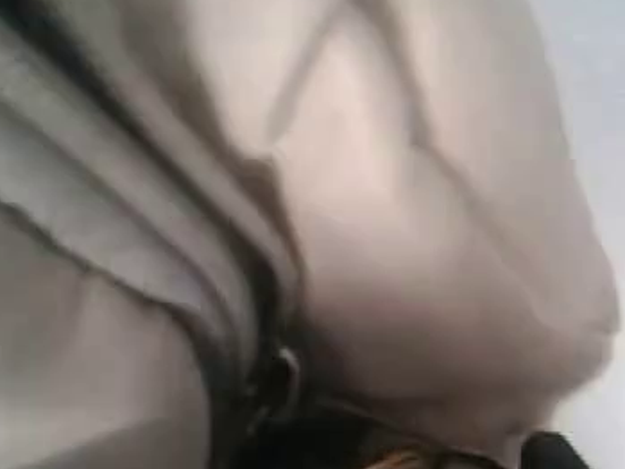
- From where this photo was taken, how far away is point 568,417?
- 29.4 cm.
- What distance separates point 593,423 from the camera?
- 29.9 cm.
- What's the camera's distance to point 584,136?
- 34.7 cm.
